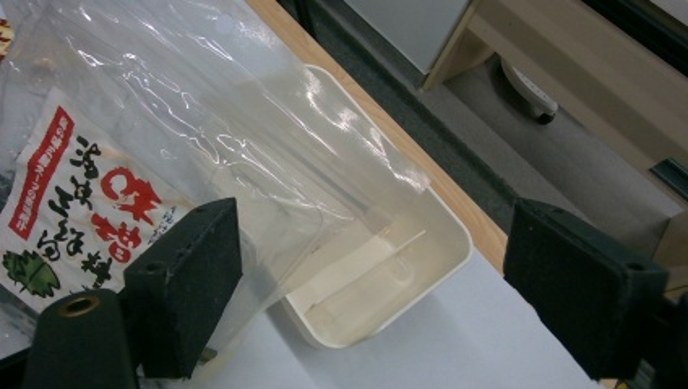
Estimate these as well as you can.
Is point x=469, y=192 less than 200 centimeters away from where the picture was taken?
yes

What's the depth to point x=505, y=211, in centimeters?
~129.9 centimeters

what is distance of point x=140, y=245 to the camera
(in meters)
~0.174 meters

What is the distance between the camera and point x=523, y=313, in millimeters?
~368 millimeters

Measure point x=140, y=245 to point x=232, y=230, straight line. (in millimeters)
~112 millimeters

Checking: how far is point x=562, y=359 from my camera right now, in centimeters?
~35.3 centimeters

